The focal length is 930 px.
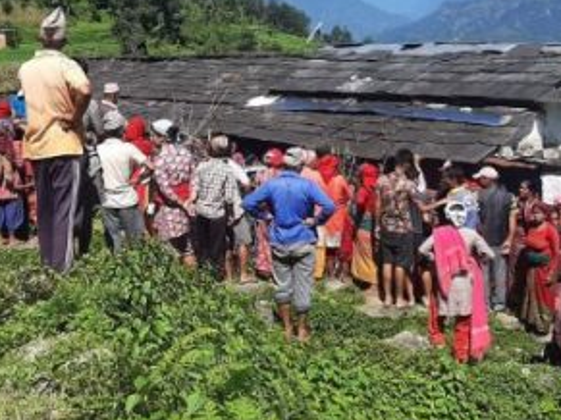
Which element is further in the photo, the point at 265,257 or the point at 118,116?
the point at 265,257

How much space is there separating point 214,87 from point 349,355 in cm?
1257

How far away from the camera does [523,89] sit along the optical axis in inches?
524

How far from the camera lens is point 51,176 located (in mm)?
6134

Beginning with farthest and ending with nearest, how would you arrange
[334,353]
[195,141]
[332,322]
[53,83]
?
1. [195,141]
2. [332,322]
3. [334,353]
4. [53,83]

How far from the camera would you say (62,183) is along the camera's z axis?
6145 mm

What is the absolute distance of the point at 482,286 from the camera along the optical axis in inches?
317

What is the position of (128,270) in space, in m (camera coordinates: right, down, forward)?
(-0.93, 0.37, 5.64)

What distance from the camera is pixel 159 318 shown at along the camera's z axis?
16.3 ft

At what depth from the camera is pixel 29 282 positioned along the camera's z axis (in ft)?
18.7

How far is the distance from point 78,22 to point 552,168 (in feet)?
164

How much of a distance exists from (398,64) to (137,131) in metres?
8.16

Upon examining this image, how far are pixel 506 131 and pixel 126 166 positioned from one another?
21.6 ft

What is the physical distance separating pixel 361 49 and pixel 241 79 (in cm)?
302

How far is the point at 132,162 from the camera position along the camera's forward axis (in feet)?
25.6

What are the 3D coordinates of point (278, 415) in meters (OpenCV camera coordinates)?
(-0.01, 1.06, 4.86)

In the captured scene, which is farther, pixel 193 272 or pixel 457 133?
pixel 457 133

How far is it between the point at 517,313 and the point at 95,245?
4525mm

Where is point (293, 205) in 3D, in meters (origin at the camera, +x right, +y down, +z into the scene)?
(0.11, -0.04, 7.57)

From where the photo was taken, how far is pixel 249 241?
1017cm

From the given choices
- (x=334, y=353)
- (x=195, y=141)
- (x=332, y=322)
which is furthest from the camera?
(x=195, y=141)

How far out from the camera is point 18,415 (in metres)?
4.17
